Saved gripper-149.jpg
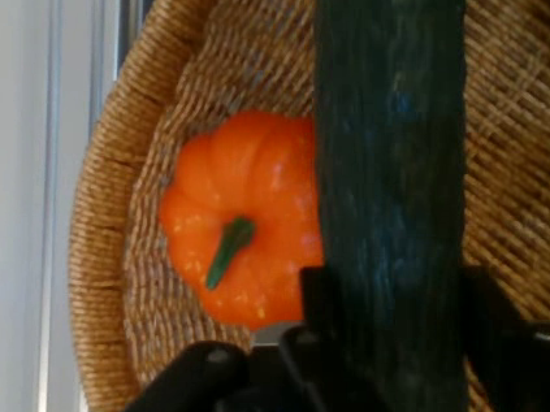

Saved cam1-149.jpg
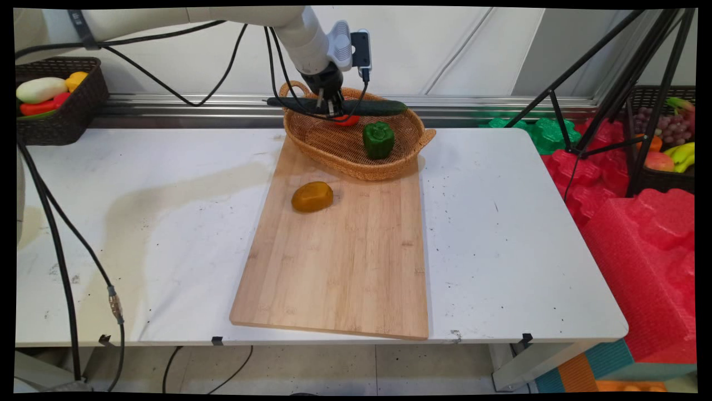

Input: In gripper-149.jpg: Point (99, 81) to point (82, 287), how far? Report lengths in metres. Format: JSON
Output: {"value_m": 0.142}
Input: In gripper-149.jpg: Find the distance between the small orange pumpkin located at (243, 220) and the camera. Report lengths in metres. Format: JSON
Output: {"value_m": 0.285}
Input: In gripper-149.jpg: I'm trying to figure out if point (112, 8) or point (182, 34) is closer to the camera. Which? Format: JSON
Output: {"value": "point (182, 34)"}
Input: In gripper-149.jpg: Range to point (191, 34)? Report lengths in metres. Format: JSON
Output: {"value_m": 0.294}
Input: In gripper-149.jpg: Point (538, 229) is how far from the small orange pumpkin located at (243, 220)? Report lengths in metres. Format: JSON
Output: {"value_m": 0.106}
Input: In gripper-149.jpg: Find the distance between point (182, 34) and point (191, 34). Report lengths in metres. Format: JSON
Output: {"value_m": 0.004}
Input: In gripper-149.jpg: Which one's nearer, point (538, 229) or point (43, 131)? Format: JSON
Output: {"value": "point (538, 229)"}
